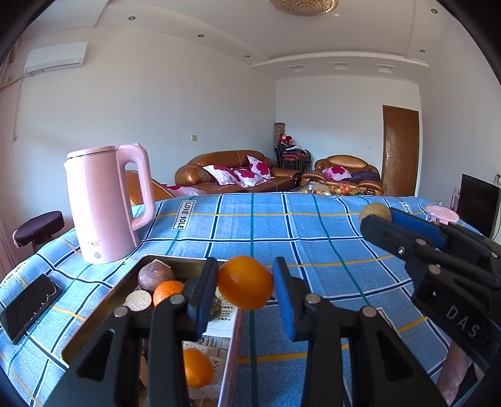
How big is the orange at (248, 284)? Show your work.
Real size ≈ 3.8 cm
Edge pixels: (220, 266), (269, 299)
Apparent size = √((269 − 220)² + (299 − 266)²) = 59 px
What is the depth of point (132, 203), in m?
0.935
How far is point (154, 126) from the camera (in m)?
2.071
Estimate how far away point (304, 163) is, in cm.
383.7
